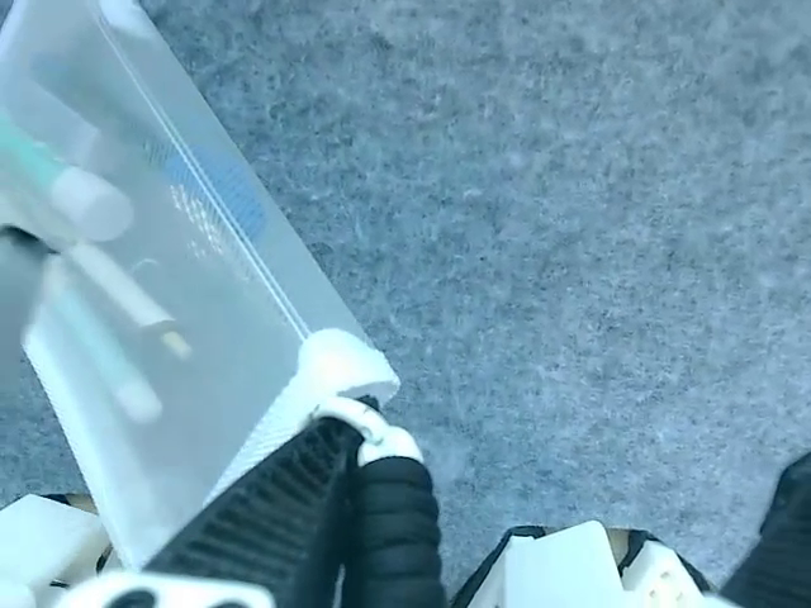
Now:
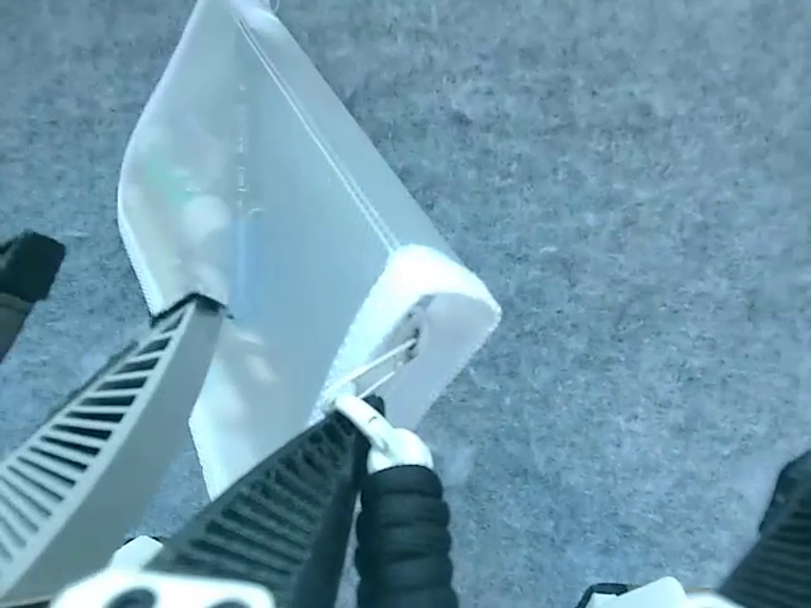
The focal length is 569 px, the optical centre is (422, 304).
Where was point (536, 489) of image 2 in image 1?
[458, 438]
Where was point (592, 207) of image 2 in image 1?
[518, 146]
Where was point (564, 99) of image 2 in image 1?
[493, 27]
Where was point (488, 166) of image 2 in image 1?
[410, 98]
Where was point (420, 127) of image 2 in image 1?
[336, 49]
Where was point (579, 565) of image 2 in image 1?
[498, 509]
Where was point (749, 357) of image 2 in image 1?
[667, 306]
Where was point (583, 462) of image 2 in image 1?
[503, 410]
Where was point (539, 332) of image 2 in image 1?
[462, 280]
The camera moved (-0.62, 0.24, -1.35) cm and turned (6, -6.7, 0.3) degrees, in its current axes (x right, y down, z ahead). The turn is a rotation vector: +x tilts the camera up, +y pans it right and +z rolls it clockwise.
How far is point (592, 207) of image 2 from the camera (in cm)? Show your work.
In image 1: (518, 146)
Lens distortion: small
Without the rotation = (518, 146) rotated by (-6, 6.7, -0.3) degrees = (584, 205)
Shift in x = 584 - 592 = -8 px, too small to triangulate
Estimated depth ~ 23.4 cm
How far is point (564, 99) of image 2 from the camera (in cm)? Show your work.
In image 1: (493, 27)
Lens distortion: small
Without the rotation = (493, 27) rotated by (-6, 6.7, -0.3) degrees = (556, 92)
Shift in x = 556 - 564 = -8 px, too small to triangulate
Estimated depth ~ 23.5 cm
